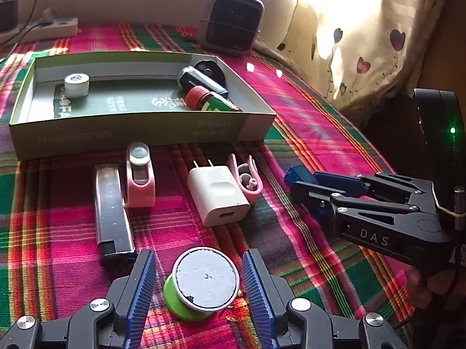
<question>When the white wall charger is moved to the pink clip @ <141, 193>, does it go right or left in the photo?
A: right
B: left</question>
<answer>B</answer>
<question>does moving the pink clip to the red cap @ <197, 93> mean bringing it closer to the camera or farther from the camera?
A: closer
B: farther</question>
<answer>B</answer>
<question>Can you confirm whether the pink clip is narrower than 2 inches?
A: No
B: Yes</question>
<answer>B</answer>
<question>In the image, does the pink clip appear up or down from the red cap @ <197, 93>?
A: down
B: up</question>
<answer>A</answer>
